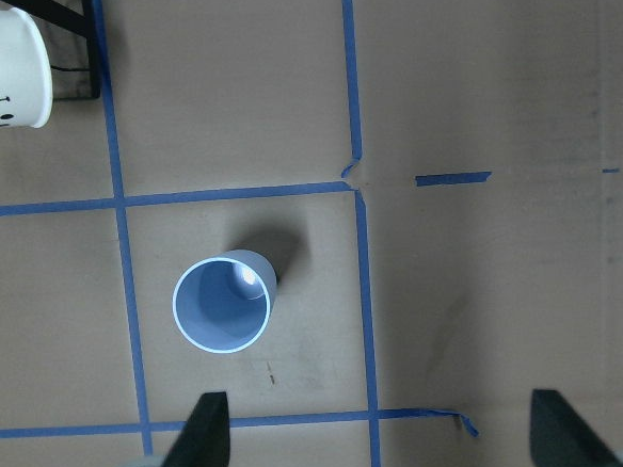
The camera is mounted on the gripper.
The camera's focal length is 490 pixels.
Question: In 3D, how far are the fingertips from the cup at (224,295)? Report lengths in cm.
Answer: Approx. 35.4 centimetres

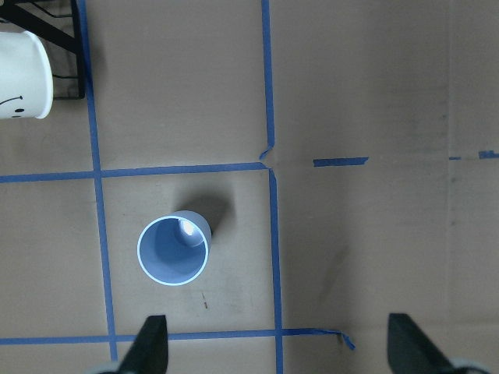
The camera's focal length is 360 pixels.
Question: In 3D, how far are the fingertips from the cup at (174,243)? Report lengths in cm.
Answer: Approx. 35.5 centimetres

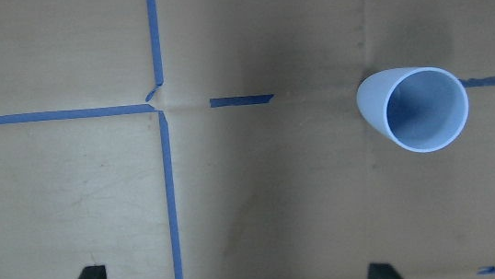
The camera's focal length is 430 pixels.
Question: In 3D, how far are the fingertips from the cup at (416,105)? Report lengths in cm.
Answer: Approx. 37.9 centimetres

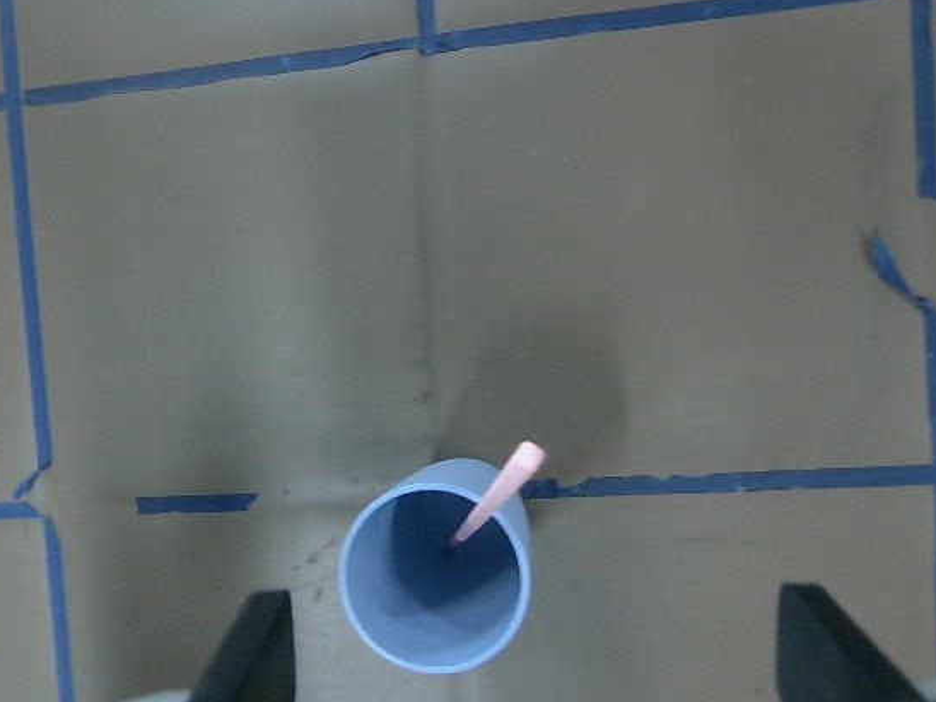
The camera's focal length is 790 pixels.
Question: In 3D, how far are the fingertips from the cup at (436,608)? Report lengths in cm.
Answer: Approx. 23.0 centimetres

